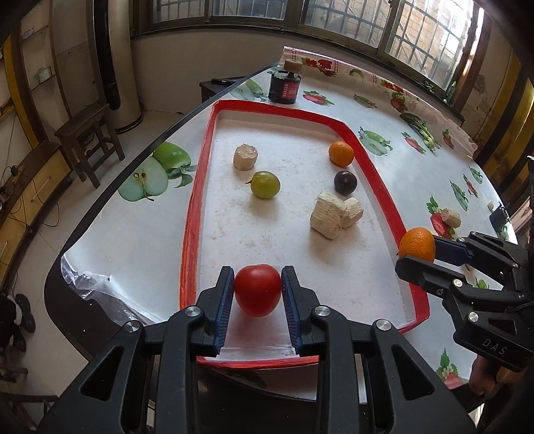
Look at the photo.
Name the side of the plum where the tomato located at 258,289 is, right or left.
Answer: left
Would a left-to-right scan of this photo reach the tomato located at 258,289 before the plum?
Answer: yes
